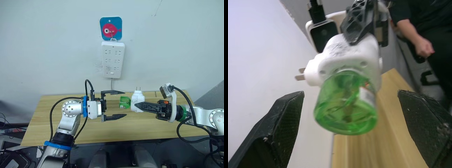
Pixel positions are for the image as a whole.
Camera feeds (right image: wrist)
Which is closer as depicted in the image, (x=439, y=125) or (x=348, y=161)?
(x=439, y=125)

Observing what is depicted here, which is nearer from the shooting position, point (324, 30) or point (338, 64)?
point (338, 64)

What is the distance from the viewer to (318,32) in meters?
0.192

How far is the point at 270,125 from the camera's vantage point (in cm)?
6.2

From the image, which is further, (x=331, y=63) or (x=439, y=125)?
(x=331, y=63)

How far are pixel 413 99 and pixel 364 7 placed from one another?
4.05 inches

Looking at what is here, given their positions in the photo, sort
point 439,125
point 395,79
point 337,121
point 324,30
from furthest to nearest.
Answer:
point 395,79 > point 324,30 > point 337,121 > point 439,125

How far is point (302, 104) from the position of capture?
96mm

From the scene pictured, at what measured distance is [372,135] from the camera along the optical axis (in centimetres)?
36.4

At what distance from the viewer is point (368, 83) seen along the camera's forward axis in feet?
0.326

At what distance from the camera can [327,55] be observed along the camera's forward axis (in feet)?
0.348

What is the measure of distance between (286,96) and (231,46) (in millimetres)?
312

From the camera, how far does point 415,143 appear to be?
8.0cm

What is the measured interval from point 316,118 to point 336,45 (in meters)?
0.058

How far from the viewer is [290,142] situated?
0.074 m

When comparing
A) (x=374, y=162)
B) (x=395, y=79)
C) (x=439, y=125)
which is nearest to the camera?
(x=439, y=125)

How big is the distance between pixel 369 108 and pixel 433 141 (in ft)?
0.117

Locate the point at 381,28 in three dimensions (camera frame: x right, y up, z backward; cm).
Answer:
(5.2, 6.8, -17.0)

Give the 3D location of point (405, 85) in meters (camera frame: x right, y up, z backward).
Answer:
(0.208, -0.008, -0.431)

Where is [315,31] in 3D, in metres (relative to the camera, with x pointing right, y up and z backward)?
(-0.035, 0.072, -0.191)

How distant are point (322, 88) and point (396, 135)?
28.7cm

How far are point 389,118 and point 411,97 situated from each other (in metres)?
0.311

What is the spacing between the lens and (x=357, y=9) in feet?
0.454
